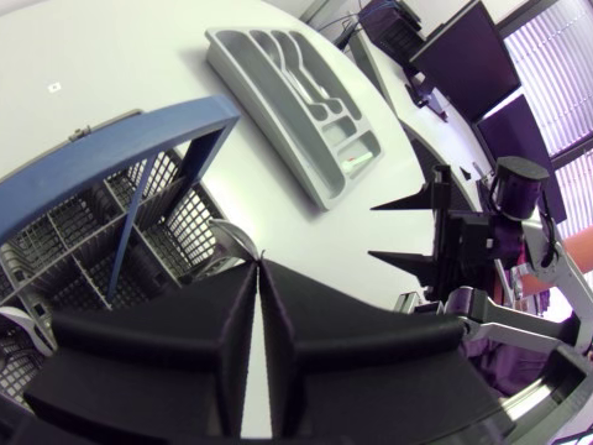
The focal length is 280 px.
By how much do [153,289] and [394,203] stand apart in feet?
0.89

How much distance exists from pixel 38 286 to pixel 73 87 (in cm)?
28.6

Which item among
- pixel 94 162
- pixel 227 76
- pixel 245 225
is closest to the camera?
pixel 94 162

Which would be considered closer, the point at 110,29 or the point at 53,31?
the point at 53,31

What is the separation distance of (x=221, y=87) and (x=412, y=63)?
2.976ft

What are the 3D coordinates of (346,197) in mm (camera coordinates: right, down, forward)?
(93, -46, 512)

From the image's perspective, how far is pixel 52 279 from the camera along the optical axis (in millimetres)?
147

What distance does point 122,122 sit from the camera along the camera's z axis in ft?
0.28

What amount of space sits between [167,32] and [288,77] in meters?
0.25

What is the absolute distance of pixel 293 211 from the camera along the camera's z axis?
1.376ft

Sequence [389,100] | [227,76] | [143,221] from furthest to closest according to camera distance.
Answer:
[389,100]
[227,76]
[143,221]

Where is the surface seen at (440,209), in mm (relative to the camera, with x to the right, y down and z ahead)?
(166, -12, 292)

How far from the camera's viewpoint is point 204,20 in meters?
0.45

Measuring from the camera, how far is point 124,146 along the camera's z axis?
84 mm

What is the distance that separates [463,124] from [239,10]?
1.81m

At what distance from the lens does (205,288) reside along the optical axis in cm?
7.2

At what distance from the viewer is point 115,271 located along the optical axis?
19.3 cm

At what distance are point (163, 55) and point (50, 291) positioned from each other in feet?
1.29

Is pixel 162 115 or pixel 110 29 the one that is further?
pixel 110 29

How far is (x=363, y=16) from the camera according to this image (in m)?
1.03

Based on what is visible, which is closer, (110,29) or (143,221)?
(143,221)

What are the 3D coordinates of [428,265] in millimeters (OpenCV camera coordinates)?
(154, 51, 299)

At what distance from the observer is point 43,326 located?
0.12 meters
